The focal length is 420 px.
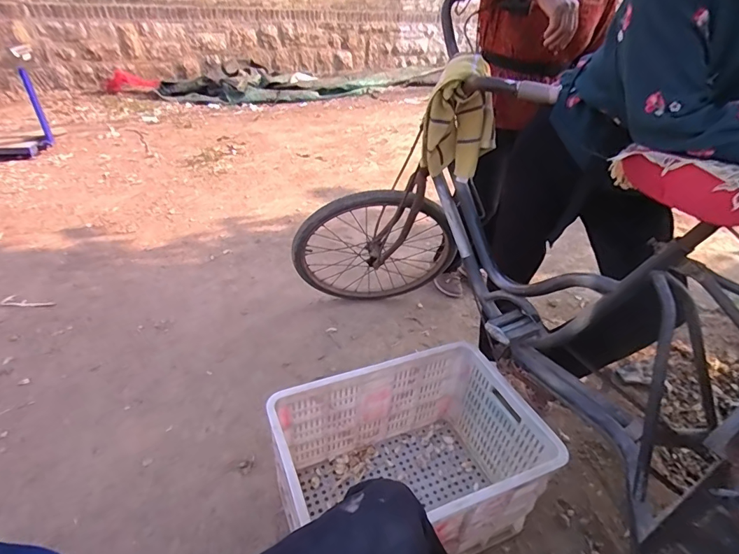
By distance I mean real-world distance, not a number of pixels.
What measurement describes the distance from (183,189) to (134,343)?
4.491 ft

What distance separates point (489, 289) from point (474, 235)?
150mm

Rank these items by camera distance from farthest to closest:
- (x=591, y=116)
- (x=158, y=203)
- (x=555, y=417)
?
(x=158, y=203)
(x=555, y=417)
(x=591, y=116)

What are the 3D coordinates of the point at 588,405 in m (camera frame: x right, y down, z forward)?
(0.480, 0.284, 0.921)

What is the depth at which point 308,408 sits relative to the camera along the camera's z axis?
92.1 cm

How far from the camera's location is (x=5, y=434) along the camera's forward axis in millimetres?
1022

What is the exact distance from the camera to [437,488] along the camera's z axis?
3.309 feet

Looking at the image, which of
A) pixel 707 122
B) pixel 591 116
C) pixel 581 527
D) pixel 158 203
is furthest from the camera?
pixel 158 203

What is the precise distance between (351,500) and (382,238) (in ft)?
3.451

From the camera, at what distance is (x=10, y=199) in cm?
210.9

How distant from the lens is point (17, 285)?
1523 millimetres

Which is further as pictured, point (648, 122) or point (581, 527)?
point (581, 527)

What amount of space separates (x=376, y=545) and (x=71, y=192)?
8.346 feet

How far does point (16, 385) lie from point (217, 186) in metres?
1.675

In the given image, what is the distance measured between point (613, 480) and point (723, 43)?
3.027ft

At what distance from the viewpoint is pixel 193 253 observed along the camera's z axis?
1911mm

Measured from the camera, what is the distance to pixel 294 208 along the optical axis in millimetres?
2421

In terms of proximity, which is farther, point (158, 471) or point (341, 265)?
point (341, 265)

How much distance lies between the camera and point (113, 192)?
231.4 centimetres

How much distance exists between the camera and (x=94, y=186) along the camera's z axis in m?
2.378

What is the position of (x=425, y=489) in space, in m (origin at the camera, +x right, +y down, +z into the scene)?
(0.138, 0.525, 1.006)

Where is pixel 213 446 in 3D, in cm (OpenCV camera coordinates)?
(-41.8, 45.4, 107.1)

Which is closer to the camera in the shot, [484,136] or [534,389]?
[484,136]
